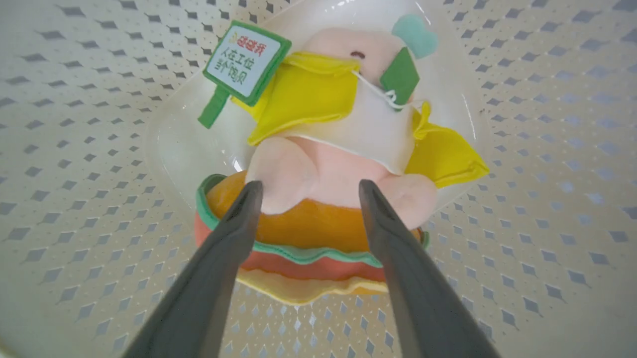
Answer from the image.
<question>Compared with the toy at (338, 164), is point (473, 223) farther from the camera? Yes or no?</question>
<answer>Yes.</answer>
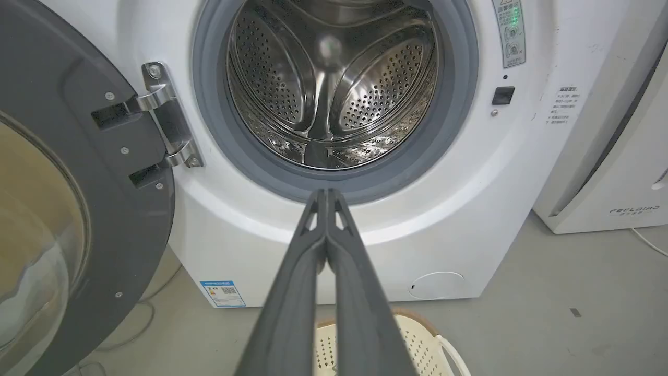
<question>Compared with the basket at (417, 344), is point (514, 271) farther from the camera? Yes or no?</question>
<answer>Yes.</answer>
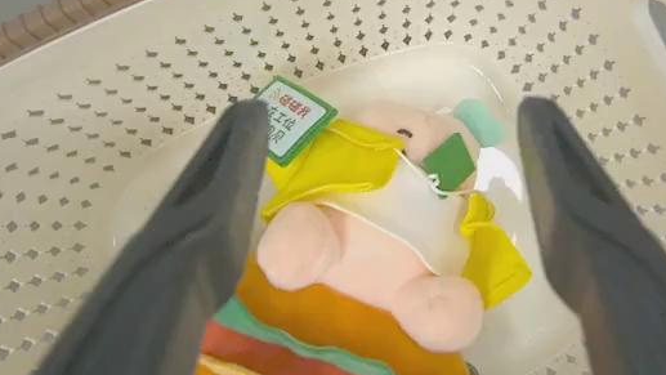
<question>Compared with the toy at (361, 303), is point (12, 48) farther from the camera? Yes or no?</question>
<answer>No.</answer>
